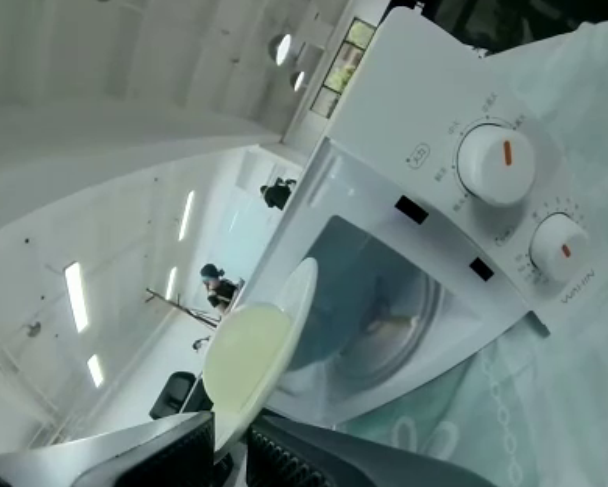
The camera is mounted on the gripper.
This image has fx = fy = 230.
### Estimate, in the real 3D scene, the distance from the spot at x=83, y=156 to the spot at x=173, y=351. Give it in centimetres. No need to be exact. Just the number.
461

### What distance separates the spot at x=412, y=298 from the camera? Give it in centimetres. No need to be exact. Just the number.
32

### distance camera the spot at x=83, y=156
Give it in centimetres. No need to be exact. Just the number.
101

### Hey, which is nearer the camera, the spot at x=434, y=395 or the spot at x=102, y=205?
spot at x=434, y=395

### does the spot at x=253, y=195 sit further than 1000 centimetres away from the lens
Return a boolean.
false

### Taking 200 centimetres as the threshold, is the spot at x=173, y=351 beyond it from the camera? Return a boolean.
true

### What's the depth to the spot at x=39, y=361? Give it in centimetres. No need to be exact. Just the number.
175

